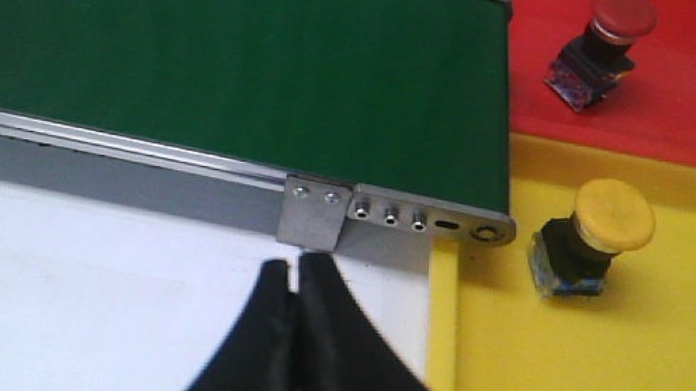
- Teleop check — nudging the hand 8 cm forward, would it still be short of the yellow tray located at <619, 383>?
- Yes
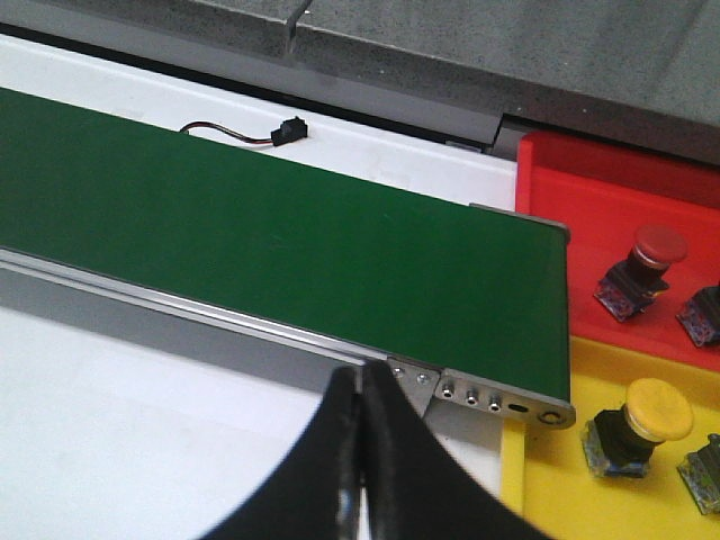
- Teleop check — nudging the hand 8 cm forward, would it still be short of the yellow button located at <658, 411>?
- Yes
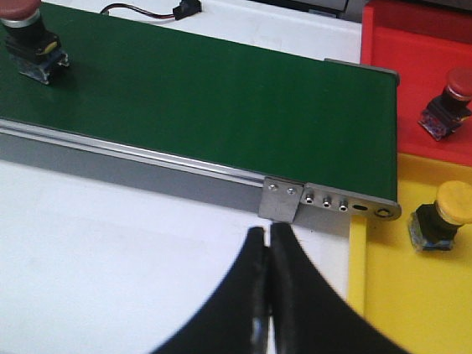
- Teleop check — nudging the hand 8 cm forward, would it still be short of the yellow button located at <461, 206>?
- Yes
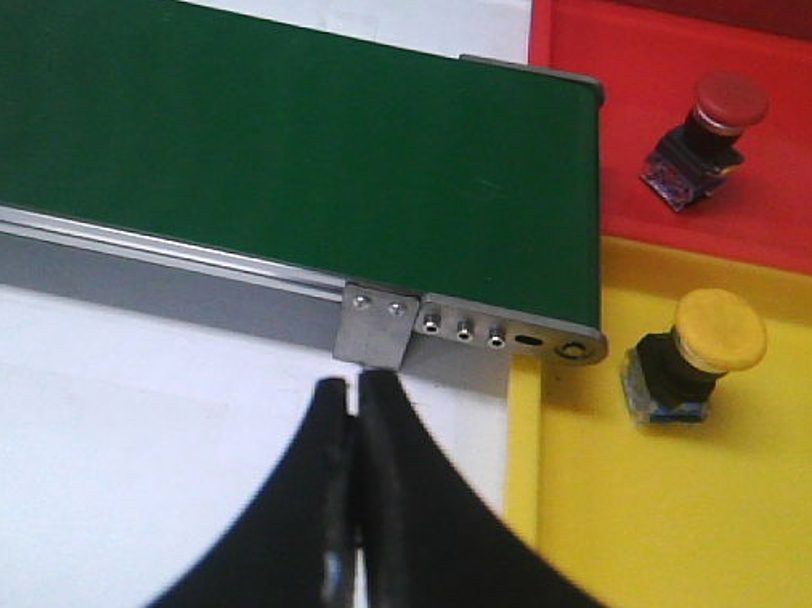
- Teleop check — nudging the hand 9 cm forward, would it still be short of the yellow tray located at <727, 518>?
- Yes
